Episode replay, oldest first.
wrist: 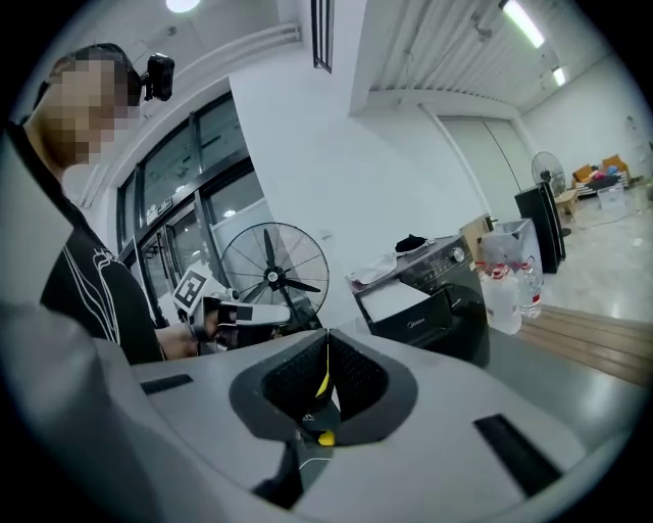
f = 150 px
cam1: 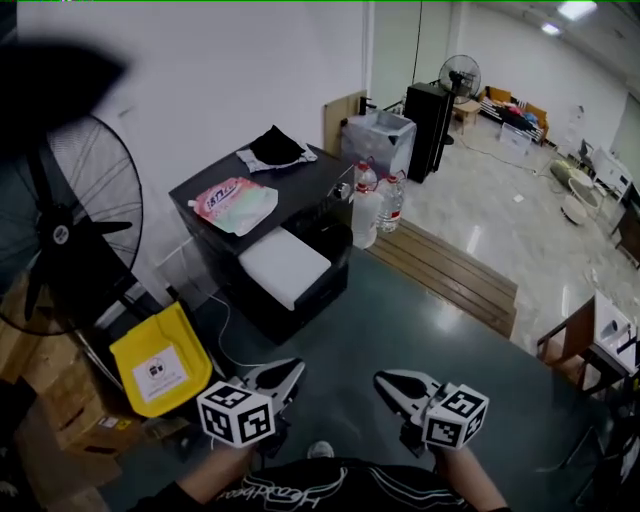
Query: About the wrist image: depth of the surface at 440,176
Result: Somewhere near 4.5 feet.
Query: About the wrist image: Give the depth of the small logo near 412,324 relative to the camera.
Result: Approximately 1.1 feet.
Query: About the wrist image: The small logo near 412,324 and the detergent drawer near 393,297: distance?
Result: Close to 0.5 feet.
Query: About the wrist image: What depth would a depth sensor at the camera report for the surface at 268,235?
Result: I'd say 3.5 feet.
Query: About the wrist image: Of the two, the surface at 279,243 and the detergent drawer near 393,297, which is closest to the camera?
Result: The detergent drawer near 393,297.
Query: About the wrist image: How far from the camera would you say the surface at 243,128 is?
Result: The camera is 4.5 feet from the surface at 243,128.
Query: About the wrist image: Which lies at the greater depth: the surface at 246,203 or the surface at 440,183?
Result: The more distant is the surface at 246,203.
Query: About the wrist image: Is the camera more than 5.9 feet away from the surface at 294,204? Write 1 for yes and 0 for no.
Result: 0
